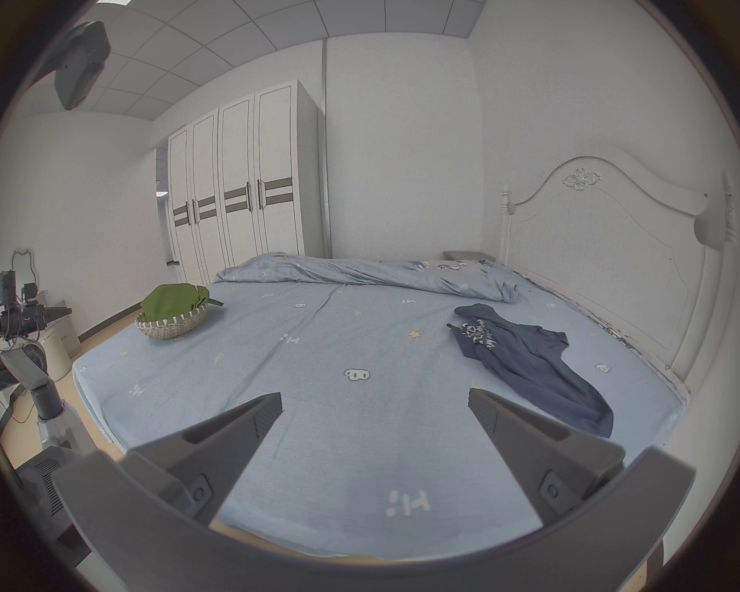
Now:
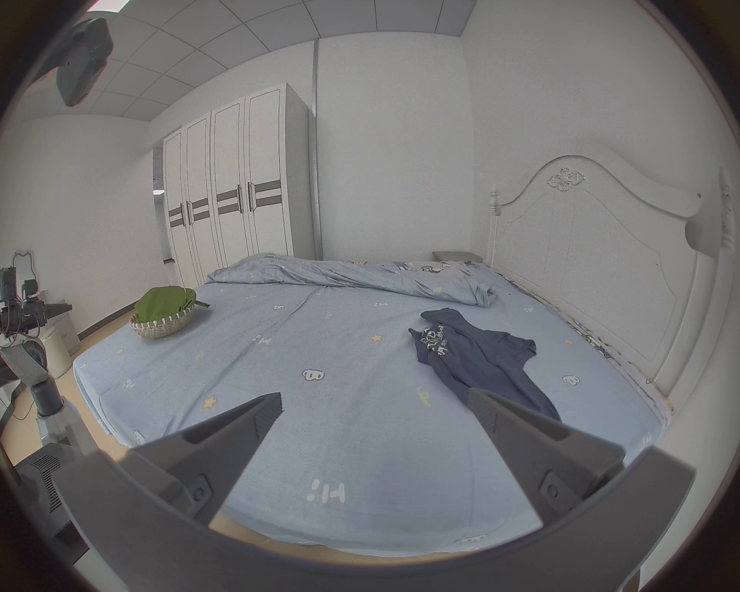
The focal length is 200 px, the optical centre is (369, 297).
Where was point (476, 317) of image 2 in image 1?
[506, 312]
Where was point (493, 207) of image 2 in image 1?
[505, 207]
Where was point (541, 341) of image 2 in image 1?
[570, 334]
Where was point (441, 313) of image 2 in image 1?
[474, 308]
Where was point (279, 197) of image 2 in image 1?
[290, 194]
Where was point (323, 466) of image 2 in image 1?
[396, 474]
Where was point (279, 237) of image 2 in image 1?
[290, 236]
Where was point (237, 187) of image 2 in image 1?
[246, 185]
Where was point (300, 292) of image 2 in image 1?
[320, 290]
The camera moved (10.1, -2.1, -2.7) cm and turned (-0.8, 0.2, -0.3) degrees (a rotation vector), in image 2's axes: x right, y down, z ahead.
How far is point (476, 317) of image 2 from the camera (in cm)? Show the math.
Same point in image 1: (506, 312)
Lens distortion: too large to triangulate
Depth by eye ≈ 65.0 cm
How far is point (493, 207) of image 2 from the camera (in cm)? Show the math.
Same point in image 1: (505, 207)
Lens distortion: too large to triangulate
Depth by eye ≈ 121.8 cm
